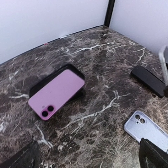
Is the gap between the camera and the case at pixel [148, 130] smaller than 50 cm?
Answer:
yep
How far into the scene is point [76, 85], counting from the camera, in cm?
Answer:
31.2 cm
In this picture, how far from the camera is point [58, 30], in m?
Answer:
0.538 m
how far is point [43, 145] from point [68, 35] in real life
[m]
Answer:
0.528 m
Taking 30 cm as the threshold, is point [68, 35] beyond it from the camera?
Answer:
yep
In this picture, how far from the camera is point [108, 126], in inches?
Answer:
11.3 in
